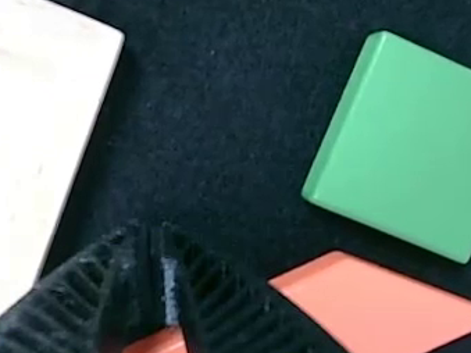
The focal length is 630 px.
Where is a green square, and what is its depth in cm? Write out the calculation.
Position in the image: (424, 136)
Edges: (383, 231), (456, 63)
Size in the image = sqrt((456 - 383)^2 + (231 - 63)^2) = 183 px
Real size: about 3.5 cm
Distance = focal length * real size / size in the image = 630 * 3.5 / 183 = 12.0 cm
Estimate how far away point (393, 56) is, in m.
0.12
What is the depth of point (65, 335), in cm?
9.6
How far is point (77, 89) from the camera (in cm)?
12.2
